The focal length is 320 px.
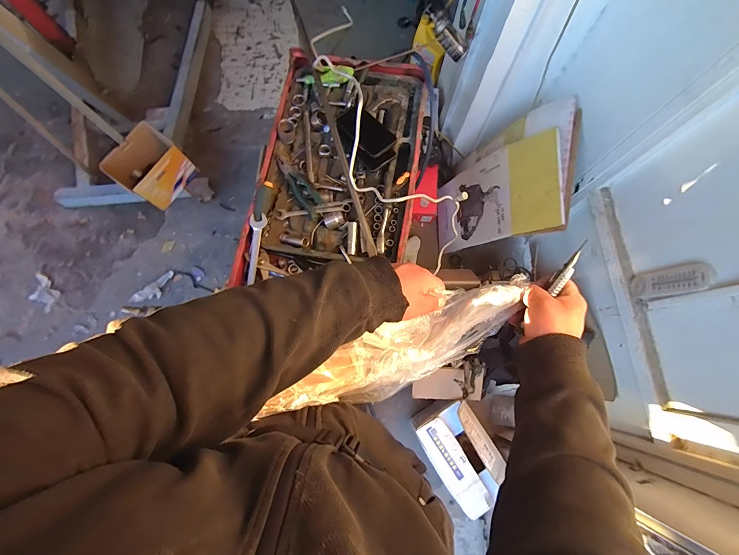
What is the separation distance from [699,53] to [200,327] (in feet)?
3.69

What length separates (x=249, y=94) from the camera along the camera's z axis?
1.73 metres

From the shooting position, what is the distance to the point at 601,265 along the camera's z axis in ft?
3.53

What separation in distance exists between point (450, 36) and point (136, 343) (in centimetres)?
134.6

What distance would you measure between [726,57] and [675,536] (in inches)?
37.84

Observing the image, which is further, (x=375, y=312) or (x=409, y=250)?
(x=409, y=250)

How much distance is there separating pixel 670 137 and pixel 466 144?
2.711 ft

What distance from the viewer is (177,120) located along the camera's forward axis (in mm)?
1534

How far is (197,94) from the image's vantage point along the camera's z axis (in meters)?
1.64

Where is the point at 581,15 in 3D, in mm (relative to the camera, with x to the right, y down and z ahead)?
(673, -828, 1002)

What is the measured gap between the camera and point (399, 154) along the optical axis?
814mm

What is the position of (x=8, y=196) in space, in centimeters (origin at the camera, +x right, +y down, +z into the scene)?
(-180.7, -40.5, 158.0)

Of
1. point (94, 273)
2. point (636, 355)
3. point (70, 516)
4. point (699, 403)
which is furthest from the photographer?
point (94, 273)

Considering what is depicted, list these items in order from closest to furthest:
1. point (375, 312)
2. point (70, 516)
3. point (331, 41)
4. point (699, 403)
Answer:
point (70, 516) < point (375, 312) < point (699, 403) < point (331, 41)

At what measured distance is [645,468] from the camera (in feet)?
2.97

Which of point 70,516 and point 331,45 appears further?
point 331,45

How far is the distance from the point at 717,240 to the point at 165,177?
179.5 cm

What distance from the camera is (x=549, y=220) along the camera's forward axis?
3.414 ft

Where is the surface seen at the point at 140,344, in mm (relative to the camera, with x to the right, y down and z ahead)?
(-196, 57, 270)

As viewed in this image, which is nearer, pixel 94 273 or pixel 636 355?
pixel 636 355

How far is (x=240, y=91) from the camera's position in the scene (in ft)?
5.67

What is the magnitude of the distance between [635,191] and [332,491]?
3.687 ft

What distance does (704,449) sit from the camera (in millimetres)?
782
